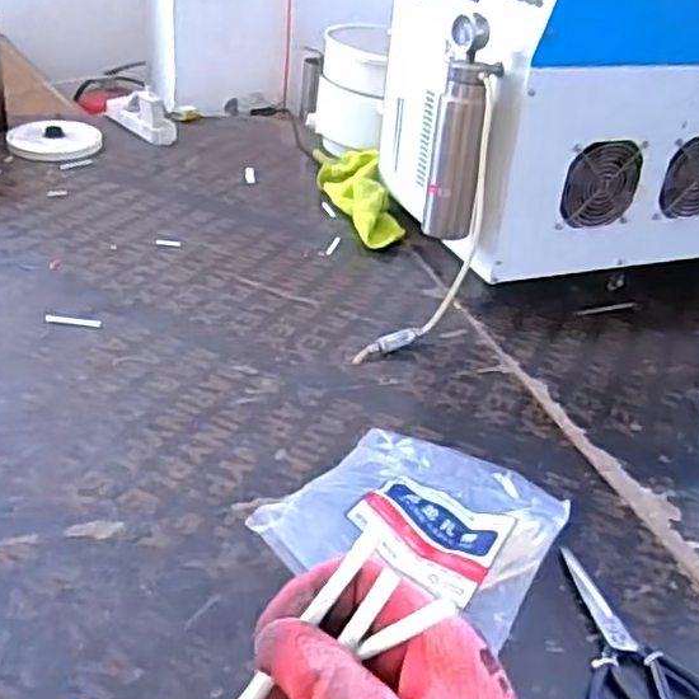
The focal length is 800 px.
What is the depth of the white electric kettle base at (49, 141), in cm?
145.2
